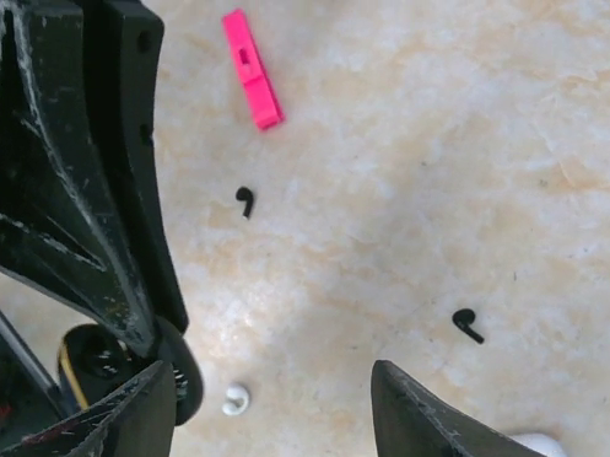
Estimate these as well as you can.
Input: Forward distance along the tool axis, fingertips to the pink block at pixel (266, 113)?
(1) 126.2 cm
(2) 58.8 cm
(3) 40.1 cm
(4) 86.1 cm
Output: (3) 40.1 cm
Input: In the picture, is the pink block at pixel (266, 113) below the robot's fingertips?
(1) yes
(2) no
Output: (2) no
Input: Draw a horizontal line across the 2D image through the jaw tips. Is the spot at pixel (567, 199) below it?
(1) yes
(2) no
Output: (2) no
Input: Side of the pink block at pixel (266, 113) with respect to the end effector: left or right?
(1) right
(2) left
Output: (2) left
